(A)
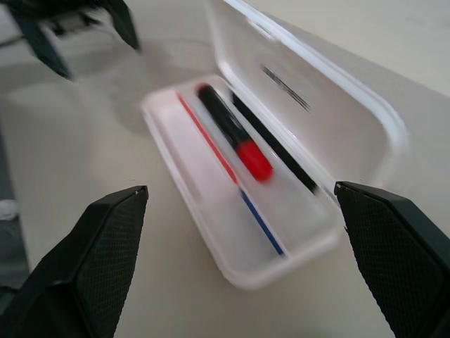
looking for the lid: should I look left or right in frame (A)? Right
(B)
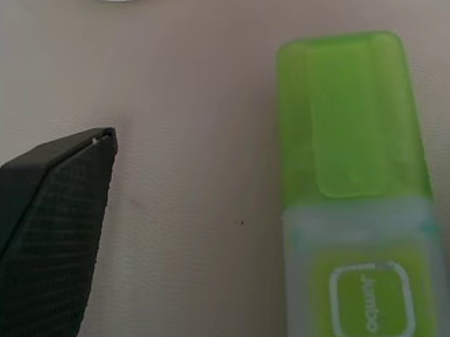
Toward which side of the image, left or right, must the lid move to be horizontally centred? Left
